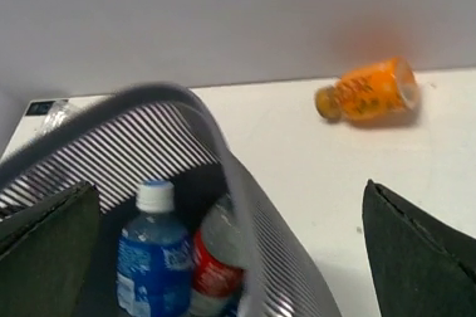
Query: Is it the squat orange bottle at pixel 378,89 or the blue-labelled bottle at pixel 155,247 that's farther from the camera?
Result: the squat orange bottle
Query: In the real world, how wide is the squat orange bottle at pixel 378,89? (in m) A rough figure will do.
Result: about 0.06 m
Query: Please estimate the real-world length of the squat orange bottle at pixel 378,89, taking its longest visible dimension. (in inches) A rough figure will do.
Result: about 5 in
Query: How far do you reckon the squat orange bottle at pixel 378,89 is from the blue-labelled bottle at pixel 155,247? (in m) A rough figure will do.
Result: about 0.31 m
